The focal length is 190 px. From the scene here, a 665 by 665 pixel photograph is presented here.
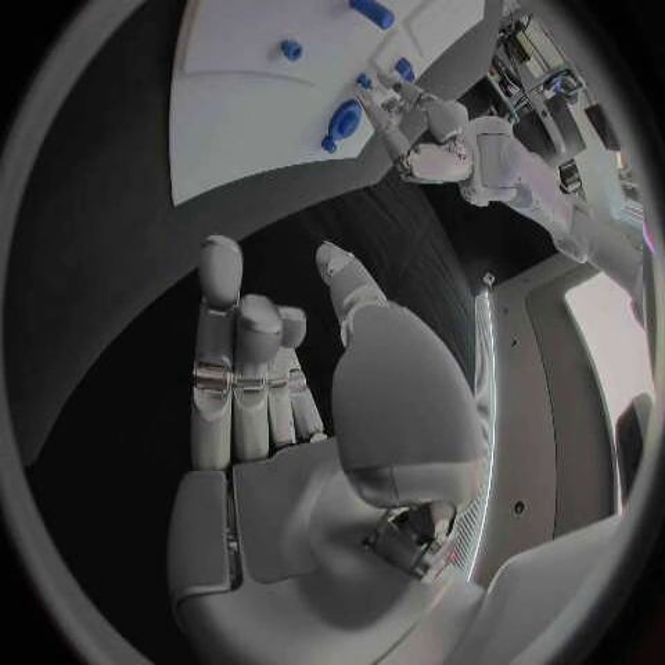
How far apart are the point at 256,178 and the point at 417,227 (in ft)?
7.20

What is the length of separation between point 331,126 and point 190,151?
20.4cm

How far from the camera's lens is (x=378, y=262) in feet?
4.50

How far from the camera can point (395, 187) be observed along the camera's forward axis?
188.0 centimetres

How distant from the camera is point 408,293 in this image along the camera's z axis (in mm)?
1495

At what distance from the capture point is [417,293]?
1.58 metres

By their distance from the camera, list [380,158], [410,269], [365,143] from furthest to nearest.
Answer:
[410,269] > [380,158] > [365,143]

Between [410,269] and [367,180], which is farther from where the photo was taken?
[410,269]

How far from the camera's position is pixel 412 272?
1.60 meters

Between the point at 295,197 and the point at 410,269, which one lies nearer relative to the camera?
the point at 295,197

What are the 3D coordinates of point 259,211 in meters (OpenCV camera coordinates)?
(-0.127, -0.181, 0.308)

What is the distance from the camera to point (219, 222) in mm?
242

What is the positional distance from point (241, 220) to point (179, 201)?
0.15m

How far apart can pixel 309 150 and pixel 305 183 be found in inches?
4.48

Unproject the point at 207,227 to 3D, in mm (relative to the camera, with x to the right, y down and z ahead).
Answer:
(-179, -124, 227)

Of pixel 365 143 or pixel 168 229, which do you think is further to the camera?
pixel 365 143

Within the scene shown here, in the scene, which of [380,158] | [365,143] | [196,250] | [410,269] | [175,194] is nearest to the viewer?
[175,194]

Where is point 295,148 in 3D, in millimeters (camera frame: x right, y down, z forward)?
(-46, -213, 219)

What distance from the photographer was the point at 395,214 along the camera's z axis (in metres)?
1.70

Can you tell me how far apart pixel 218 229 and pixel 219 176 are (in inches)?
4.07

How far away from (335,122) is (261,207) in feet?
0.57

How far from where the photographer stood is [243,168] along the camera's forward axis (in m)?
0.18

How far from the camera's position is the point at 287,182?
301mm
